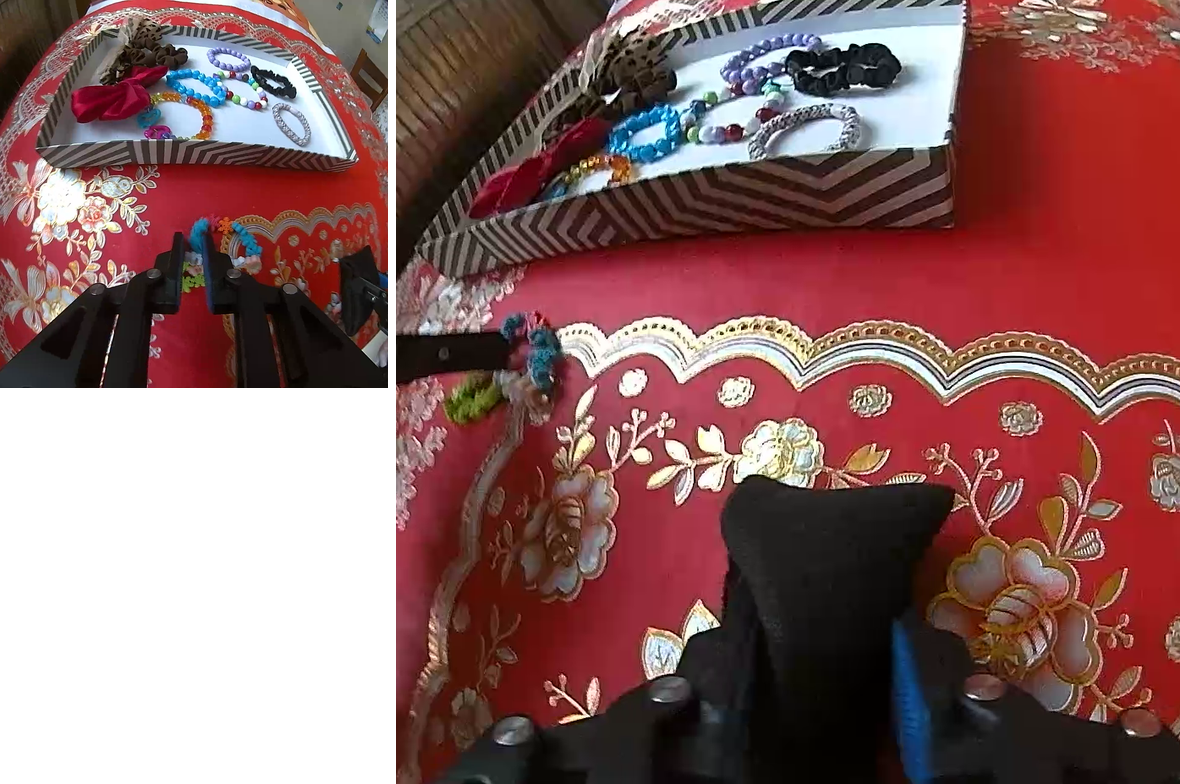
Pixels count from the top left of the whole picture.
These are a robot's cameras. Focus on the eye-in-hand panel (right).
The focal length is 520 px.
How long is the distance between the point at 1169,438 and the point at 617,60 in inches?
16.94

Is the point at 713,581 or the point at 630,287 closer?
the point at 713,581

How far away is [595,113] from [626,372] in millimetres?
247

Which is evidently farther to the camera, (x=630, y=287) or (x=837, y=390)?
(x=630, y=287)

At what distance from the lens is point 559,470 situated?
0.595ft

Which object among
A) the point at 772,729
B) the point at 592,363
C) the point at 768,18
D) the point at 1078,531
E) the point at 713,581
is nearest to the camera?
the point at 772,729

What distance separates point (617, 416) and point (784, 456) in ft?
0.229

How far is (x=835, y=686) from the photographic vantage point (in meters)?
0.088

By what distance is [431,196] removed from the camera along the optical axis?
501mm

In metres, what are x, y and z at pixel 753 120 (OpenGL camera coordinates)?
(-0.019, 0.144, -0.249)

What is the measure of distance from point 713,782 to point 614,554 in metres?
0.107

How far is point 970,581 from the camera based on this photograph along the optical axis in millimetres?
118

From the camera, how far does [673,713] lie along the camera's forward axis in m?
0.067

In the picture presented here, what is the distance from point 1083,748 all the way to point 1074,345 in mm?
117

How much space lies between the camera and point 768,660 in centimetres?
8.8

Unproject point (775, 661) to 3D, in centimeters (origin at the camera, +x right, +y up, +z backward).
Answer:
(-0.3, -5.0, -8.7)

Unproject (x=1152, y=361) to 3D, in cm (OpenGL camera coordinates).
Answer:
(10.9, 1.3, -13.0)

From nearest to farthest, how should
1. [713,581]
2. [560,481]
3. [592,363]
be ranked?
1. [713,581]
2. [560,481]
3. [592,363]

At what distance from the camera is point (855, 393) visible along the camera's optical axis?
15.6 cm

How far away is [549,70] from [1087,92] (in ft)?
2.428

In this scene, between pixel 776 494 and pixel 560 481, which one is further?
pixel 560 481

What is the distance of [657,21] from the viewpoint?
0.426 meters

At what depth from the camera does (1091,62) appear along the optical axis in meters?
0.220
